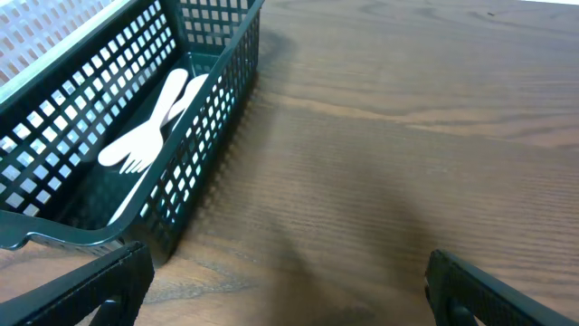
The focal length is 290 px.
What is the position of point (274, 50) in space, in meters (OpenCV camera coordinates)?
(-0.016, -0.147, 0.387)

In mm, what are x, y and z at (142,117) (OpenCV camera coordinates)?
(-148, -46, 301)

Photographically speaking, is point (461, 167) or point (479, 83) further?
point (479, 83)

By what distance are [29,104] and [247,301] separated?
0.204 metres

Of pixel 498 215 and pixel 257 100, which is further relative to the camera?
pixel 257 100

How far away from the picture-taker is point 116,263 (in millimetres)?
77

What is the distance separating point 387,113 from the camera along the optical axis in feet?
1.020

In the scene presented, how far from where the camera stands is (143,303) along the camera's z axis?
19.5cm

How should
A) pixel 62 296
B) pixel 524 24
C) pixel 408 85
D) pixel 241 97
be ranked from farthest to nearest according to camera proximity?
pixel 524 24 > pixel 408 85 > pixel 241 97 > pixel 62 296

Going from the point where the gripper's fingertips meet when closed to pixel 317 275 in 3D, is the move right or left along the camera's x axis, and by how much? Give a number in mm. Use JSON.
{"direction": "right", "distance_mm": 22}

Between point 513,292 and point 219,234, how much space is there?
19.3cm

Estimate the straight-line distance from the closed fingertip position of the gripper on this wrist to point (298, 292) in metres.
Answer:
0.118

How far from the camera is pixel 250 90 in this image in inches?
13.20

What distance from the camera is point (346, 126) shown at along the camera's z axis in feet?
0.981

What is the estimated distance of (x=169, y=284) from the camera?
203 millimetres

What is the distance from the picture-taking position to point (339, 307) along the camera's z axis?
19.4cm

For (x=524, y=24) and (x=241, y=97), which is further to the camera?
(x=524, y=24)

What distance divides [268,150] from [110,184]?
139 mm

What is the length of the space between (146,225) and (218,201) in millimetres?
83

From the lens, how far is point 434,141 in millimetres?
286

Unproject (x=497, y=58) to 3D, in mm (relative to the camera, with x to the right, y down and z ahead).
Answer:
(273, -134, 378)

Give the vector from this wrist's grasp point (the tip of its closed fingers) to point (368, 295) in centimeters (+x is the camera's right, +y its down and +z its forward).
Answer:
(5.6, 5.6, 10.4)

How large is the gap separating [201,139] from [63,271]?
135 mm

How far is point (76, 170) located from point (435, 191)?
0.999 feet

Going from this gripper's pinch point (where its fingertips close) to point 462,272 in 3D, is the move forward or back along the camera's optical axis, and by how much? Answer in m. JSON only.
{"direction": "back", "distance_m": 0.017}

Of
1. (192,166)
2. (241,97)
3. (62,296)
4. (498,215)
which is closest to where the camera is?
(62,296)

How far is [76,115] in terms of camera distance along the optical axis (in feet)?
0.784
